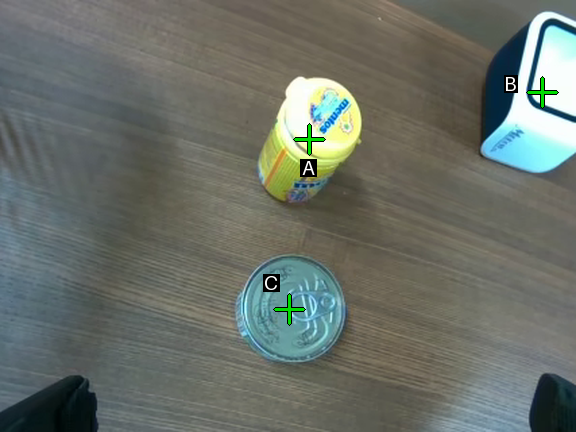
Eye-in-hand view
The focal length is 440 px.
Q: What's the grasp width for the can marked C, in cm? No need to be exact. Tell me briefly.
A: Approximately 8 cm.
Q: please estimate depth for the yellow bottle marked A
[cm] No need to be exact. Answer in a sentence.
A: Its depth is about 27 cm.
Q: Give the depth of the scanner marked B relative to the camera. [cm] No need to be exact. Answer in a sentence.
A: The camera is 40 cm from the scanner marked B.
